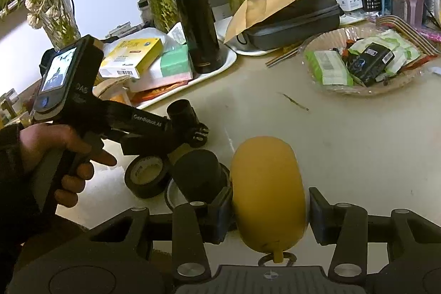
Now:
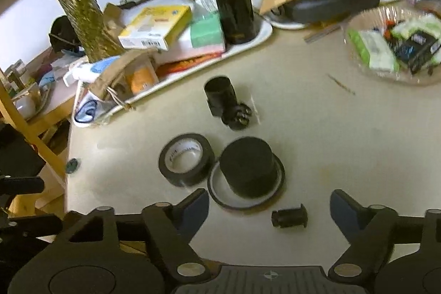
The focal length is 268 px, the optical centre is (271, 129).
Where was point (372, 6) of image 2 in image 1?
[332, 28]
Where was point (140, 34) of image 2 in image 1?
[115, 64]
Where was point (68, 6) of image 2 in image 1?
[54, 39]
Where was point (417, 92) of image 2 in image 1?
[372, 103]
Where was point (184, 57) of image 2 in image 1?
[155, 85]
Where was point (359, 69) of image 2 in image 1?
[314, 87]
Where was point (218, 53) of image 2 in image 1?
[186, 81]
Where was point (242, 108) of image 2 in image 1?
[200, 128]
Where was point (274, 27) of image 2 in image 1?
[239, 55]
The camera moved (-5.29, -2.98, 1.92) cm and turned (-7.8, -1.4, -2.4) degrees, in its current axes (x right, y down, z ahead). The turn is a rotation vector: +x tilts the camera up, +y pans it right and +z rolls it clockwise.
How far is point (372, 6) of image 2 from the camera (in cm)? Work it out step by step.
Match in image 1: (332, 28)
Lens distortion: too large to triangulate
Depth by eye ≈ 47.6 cm
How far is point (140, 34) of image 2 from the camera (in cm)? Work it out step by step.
Match in image 1: (115, 64)
Lens distortion: too large to triangulate
Depth by eye ≈ 40.4 cm
